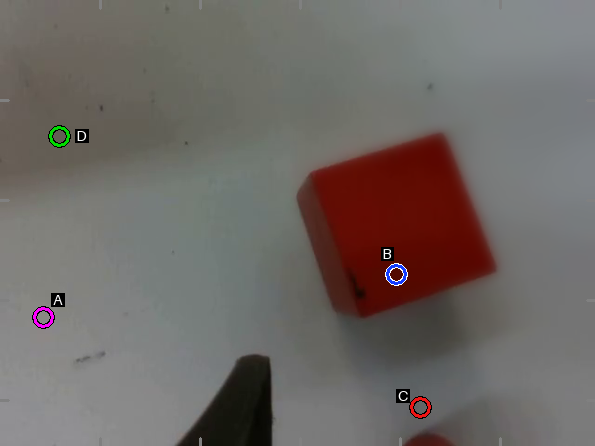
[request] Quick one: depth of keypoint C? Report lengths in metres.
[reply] 0.232
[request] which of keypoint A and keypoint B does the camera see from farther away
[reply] keypoint A
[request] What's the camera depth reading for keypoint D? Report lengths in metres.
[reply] 0.223
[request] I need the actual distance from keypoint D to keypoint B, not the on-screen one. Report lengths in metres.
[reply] 0.141
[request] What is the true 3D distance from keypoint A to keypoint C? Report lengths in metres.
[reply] 0.152
